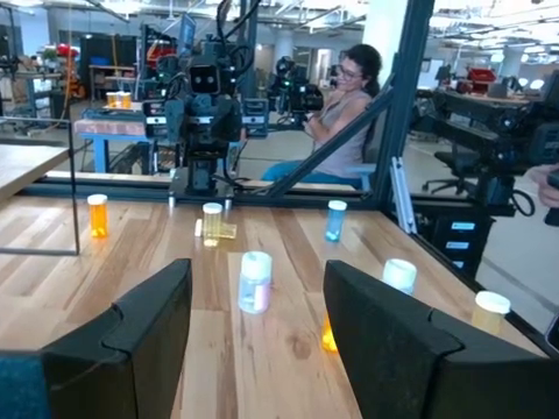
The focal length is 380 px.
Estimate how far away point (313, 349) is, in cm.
36.4
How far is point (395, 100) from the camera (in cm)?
67.0
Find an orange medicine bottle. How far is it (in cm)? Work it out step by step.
Location: (97, 199)
Endpoints: (97, 194), (97, 238)
Apparent span = 238 − 194 = 44 px
True span ≈ 6.6 cm
Distance from the camera = focal length × true span / apparent span = 380 × 6.6 / 44 = 57.0 cm
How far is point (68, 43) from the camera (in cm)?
396.2
